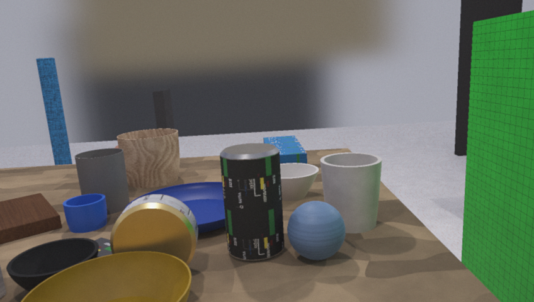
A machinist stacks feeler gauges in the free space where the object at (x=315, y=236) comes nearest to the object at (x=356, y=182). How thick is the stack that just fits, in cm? 4 centimeters
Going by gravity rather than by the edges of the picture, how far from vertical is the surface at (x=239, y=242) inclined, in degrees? 0 degrees
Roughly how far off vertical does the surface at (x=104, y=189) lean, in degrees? 1 degree
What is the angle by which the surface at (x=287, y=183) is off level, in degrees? 67 degrees
